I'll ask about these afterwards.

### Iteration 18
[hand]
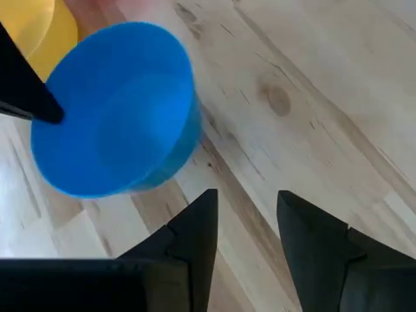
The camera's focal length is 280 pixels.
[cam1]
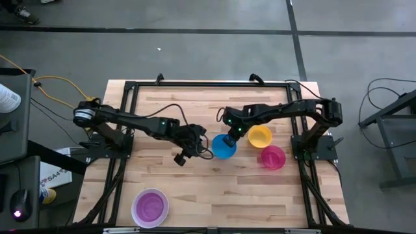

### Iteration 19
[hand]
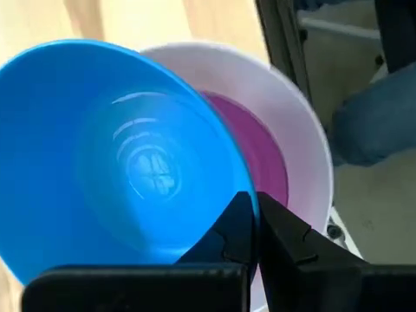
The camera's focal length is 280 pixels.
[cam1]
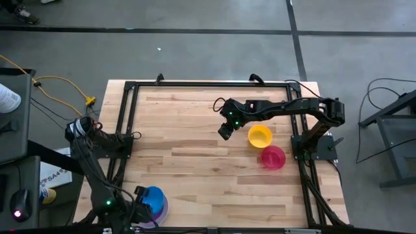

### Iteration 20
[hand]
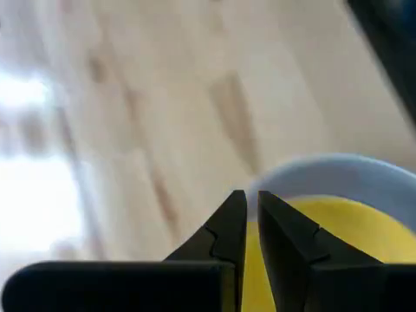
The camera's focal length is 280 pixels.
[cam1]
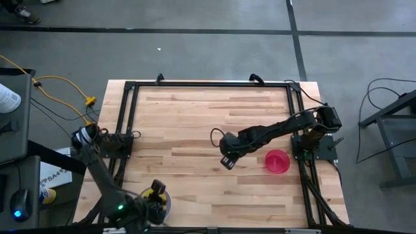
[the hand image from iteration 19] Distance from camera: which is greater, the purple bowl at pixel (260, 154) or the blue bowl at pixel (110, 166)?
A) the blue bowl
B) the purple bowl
B
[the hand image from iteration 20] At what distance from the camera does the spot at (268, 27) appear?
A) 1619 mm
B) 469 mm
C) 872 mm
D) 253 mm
D
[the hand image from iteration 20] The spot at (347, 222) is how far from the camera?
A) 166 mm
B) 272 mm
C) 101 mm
A
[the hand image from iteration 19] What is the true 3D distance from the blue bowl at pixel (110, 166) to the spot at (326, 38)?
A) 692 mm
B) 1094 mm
B
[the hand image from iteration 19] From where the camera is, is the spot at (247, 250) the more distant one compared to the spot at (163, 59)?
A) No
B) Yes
A
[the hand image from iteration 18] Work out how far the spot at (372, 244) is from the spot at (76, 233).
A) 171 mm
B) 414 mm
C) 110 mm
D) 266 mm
D
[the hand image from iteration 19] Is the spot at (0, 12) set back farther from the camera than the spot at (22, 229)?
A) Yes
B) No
A
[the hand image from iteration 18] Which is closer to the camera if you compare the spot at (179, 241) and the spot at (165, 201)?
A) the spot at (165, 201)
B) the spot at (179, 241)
B
